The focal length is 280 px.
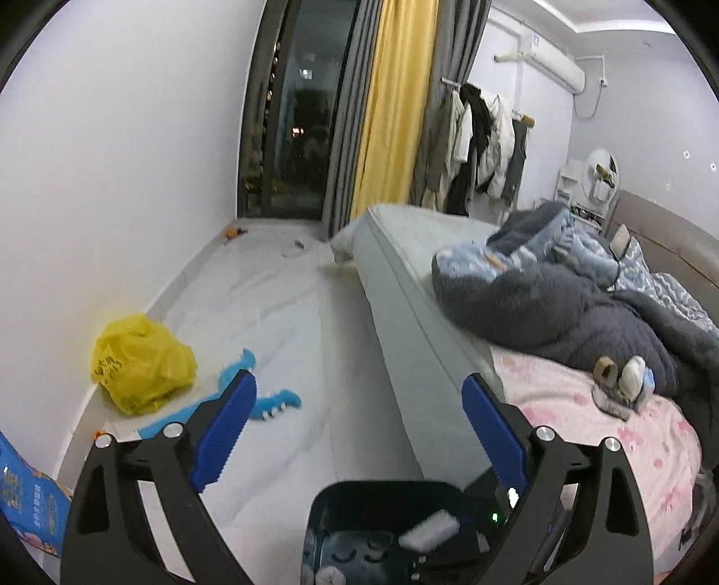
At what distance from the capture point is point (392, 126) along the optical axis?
163.4cm

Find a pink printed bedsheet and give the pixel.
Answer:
(598, 414)

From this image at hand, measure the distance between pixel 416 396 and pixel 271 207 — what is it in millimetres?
2078

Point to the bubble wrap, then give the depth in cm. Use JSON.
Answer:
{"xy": [429, 531], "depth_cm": 20.5}

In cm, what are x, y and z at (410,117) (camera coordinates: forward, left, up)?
(161.5, -37.2, 126.8)

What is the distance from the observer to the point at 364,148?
1.690 meters

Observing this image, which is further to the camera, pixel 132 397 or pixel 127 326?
pixel 127 326

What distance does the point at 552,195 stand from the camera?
6.957 feet

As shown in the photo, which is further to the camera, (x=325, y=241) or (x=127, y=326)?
(x=325, y=241)

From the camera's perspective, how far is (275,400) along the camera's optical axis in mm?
706

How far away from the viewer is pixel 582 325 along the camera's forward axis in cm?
32.3

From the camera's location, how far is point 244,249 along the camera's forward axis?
1.680 m

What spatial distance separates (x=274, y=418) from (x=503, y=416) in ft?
2.390

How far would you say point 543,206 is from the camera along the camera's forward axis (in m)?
0.584

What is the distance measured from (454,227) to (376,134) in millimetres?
1083

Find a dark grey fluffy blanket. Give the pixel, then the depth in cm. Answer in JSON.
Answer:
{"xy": [562, 311], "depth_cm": 31.0}

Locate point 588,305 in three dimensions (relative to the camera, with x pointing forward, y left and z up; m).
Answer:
(0.347, -0.388, -0.011)

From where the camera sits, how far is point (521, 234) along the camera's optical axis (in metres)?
0.598

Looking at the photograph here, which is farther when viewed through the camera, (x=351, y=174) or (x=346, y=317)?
(x=351, y=174)

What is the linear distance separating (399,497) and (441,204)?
1.810 meters
